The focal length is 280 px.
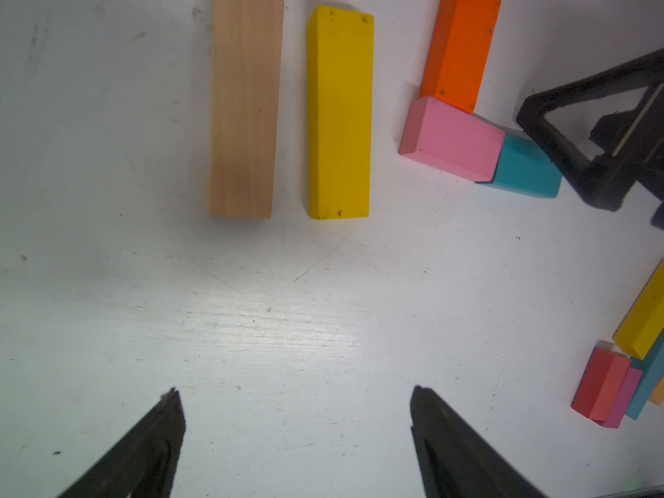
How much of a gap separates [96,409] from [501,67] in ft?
0.941

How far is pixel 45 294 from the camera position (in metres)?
0.109

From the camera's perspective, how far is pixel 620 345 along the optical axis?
0.959ft

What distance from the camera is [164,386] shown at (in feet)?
0.447

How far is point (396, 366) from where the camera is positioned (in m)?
0.194

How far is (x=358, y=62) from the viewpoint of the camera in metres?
0.133

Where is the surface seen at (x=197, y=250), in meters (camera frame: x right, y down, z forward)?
(-0.066, 0.001, 0.131)

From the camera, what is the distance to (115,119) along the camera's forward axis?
0.108 metres

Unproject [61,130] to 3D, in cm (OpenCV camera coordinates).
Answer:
(-11.0, -4.5, 10.1)

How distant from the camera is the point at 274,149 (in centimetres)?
12.7

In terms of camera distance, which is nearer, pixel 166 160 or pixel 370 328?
pixel 166 160

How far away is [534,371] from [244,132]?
0.945 feet

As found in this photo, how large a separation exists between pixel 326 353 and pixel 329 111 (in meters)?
0.127

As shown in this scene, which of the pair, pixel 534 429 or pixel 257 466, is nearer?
pixel 257 466

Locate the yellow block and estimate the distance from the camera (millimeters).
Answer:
[339, 112], 135 millimeters

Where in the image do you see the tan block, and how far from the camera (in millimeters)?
(245, 107), 118 millimeters

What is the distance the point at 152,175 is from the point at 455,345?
0.707ft

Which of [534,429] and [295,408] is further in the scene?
[534,429]

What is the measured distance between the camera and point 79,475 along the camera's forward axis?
12.8 cm
